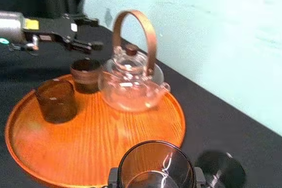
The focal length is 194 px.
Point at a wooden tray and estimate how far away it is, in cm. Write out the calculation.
Position in the image: (99, 143)
Edge pixels: (4, 138), (182, 142)
Size in the image = sqrt((182 - 4)^2 + (142 - 138)^2) = 178 px
Physical size ≈ 29.6 cm
Distance from the camera = focal length * physical size / size in the image = 194 * 29.6 / 178 = 32.3 cm
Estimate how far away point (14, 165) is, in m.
0.293
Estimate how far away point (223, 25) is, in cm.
42.5
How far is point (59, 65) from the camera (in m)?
0.549
